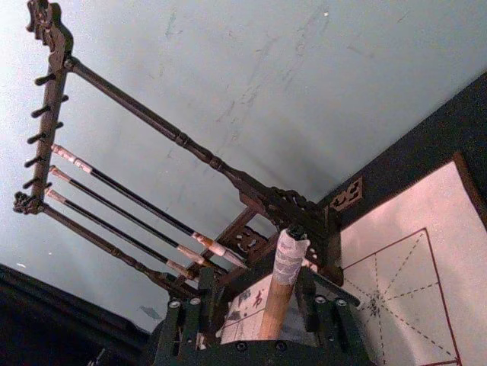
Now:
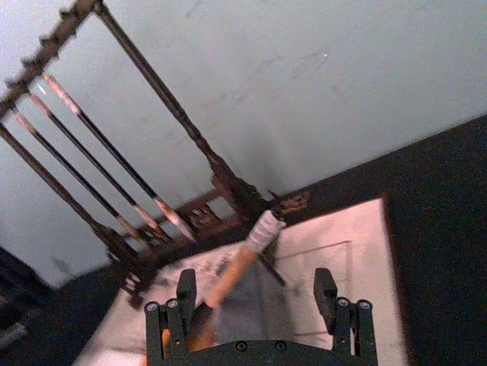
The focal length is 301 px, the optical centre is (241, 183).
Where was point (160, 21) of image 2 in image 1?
[145, 53]
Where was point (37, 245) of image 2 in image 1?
[124, 297]
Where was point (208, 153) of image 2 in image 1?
[226, 171]
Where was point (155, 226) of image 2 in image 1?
[204, 262]
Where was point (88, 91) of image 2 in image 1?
[111, 145]
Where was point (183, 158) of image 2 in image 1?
[218, 181]
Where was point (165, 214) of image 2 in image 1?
[207, 248]
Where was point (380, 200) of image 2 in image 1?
[450, 165]
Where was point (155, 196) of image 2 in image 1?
[193, 232]
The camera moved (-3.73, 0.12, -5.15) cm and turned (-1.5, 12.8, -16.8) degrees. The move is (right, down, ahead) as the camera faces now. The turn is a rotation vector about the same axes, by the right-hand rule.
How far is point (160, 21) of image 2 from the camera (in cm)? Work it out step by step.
Match in image 1: (145, 53)
Lens distortion: small
With the camera's turn undone = (145, 53) rotated by (1.5, -12.8, 16.8) degrees = (113, -3)
Parallax in x = 113 − 160 = -47 px
Pixels from centre = 113 − 241 = -128 px
Depth = (focal length × move right − pixels from centre × move ahead) / parallax = (301 × (-3.73) − (-128) × (-5.15)) / (-47) = (-1122.73 − 659.2) / (-47) = -1781.93 / (-47) = 37.9 cm
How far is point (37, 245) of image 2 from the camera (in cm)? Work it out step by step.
Match in image 1: (124, 297)
Lens distortion: small
With the camera's turn undone = (124, 297) rotated by (1.5, -12.8, 16.8) degrees = (8, 249)
Parallax in x = 8 − 37 = -29 px
Pixels from centre = 8 − 241 = -233 px
Depth = (focal length × move right − pixels from centre × move ahead) / parallax = (301 × (-3.73) − (-233) × (-5.15)) / (-29) = (-1122.73 − 1199.95) / (-29) = -2322.68 / (-29) = 80.1 cm
